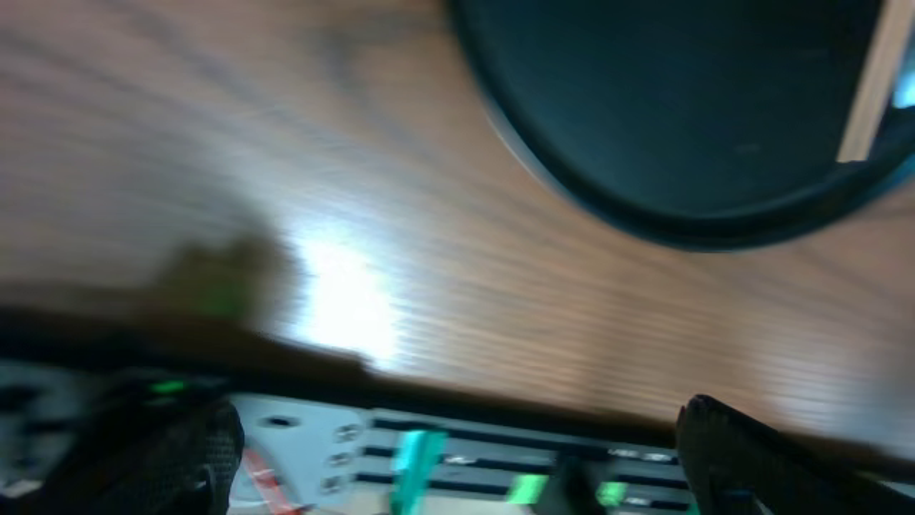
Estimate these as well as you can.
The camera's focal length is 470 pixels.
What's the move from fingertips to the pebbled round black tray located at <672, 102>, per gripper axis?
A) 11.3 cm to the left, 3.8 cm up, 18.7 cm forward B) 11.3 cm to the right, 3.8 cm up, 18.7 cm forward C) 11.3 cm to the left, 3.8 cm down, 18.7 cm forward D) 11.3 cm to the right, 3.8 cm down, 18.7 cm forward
B) 11.3 cm to the right, 3.8 cm up, 18.7 cm forward
